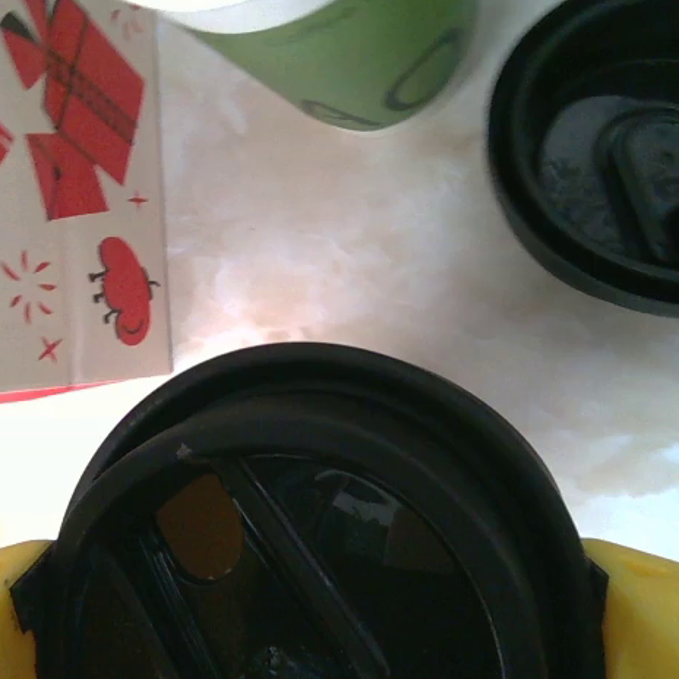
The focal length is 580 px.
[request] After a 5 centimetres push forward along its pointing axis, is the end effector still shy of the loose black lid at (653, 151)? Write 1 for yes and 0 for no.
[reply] 1
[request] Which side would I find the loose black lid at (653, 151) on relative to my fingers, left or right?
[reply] right
